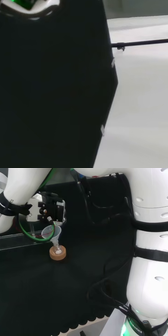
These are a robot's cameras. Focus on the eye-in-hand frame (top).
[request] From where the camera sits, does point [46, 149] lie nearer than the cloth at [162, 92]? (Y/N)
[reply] Y
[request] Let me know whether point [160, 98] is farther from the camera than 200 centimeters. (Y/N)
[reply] N
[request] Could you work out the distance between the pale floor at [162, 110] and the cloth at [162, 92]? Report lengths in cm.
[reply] 8.7 centimeters
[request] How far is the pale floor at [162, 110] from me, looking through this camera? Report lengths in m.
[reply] 0.977 meters
